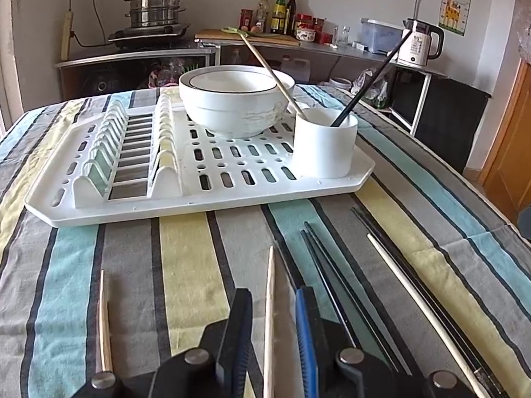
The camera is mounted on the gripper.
Operator: Is the white cup too wide for the jaws at an opening of 0.05m? Answer yes or no.
Robot: yes
Operator: To head to the white bowl at (233, 100), should the white drying rack at (136, 164) move down or up in the image?
Robot: up
Operator: As the image shows it, is the white drying rack at (136, 164) left or right of the white bowl at (233, 100)?
Robot: left
Operator: To bring the white drying rack at (136, 164) to the white cup, is the motion to the right or to the left in the image?
Robot: right
